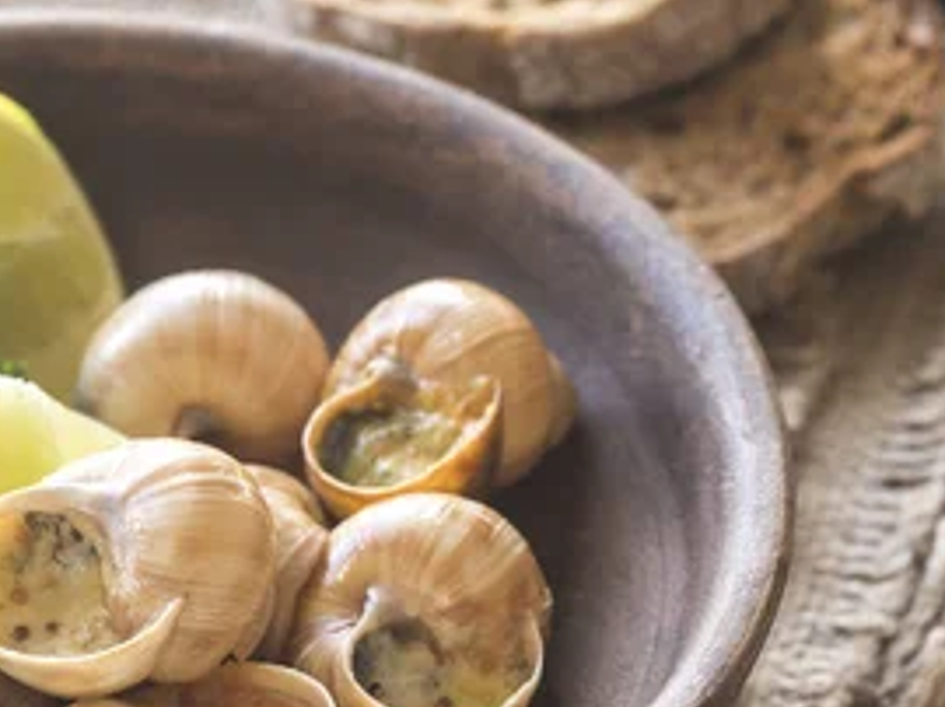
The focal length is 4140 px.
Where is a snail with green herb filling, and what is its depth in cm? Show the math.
Location: (435, 400)
Endpoints: (306, 460), (544, 348)
Size in pixels = √((544 − 306)² + (460 − 348)²) = 263 px
Real size ≈ 3.4 cm
Depth = focal length × real size / size in pixels = 4140 × 3.4 / 263 = 53.5 cm
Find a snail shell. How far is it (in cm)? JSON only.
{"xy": [117, 572], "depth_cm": 48.9}
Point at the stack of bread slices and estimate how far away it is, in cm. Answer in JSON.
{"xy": [631, 15], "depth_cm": 63.0}
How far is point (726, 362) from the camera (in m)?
0.525
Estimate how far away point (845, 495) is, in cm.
59.3
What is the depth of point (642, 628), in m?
0.516
